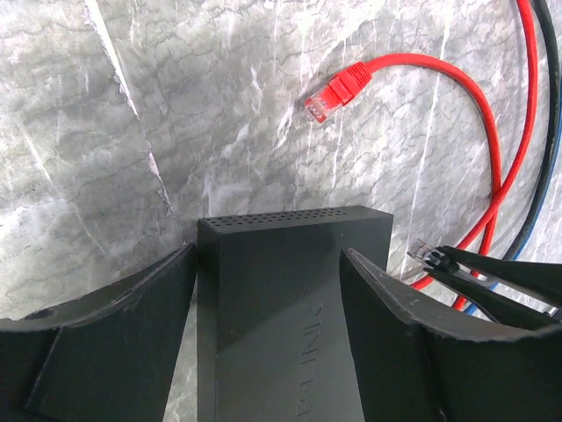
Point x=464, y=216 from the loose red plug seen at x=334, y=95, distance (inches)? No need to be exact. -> ~7 in
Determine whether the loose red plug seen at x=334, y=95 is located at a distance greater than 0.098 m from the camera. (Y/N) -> Y
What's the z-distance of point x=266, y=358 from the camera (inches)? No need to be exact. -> ~6 in
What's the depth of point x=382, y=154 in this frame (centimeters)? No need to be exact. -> ~20 cm
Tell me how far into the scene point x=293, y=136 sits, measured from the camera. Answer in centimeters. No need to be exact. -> ~17 cm
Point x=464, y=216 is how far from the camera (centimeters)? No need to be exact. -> ~27 cm
